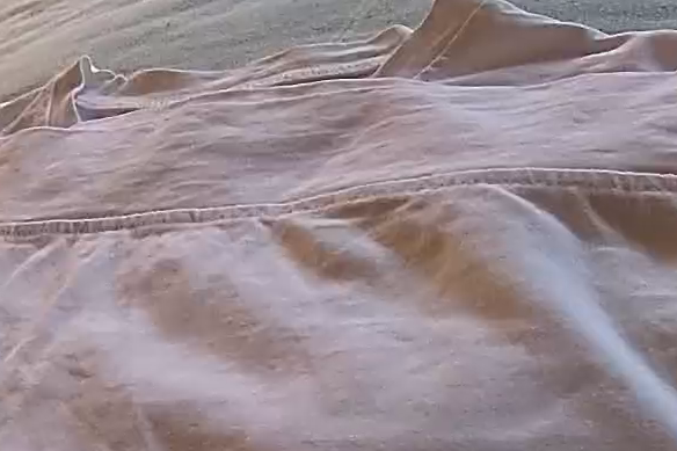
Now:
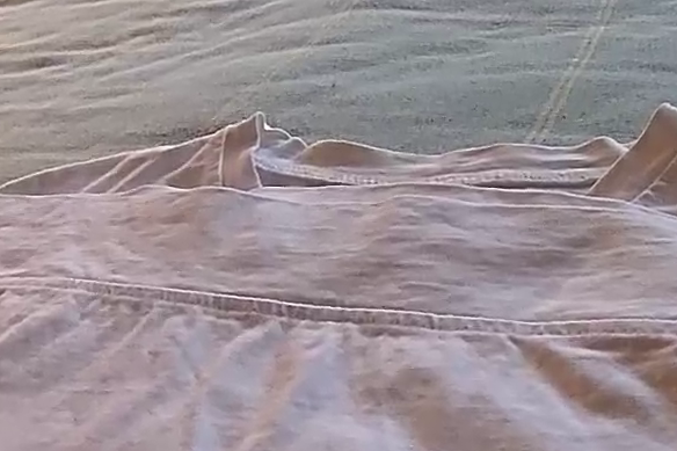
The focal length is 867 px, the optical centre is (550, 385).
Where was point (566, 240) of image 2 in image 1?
[333, 122]
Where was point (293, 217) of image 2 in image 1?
[96, 143]
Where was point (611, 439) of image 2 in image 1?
[336, 301]
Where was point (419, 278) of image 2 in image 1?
[189, 178]
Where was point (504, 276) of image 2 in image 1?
[270, 165]
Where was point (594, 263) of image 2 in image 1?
[357, 139]
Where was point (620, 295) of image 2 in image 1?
[373, 164]
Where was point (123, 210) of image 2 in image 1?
out of view
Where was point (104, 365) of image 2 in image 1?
out of view
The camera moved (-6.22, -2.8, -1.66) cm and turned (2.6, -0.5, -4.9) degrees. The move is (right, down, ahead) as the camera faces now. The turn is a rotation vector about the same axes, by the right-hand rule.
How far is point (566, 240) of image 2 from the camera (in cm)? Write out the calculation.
In image 1: (333, 122)
Lens distortion: too large to triangulate
Depth by eye ≈ 27.1 cm
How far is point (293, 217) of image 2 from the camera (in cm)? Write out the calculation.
In image 1: (96, 143)
Lens distortion: too large to triangulate
Depth by eye ≈ 29.2 cm
